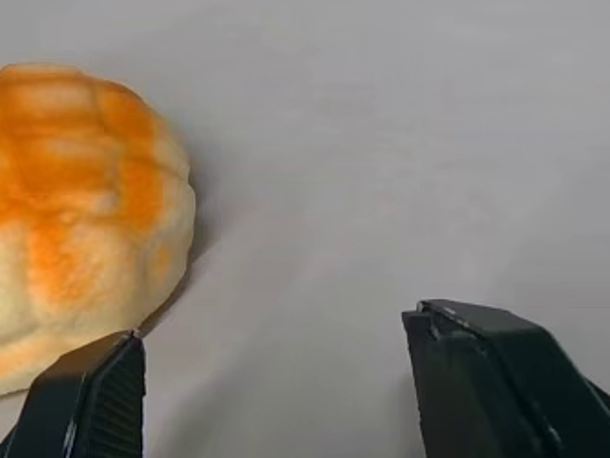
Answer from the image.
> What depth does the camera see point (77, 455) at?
6.7 cm
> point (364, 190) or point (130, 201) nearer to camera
point (130, 201)
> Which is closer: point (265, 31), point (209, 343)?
point (209, 343)
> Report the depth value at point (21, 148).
13.8 cm
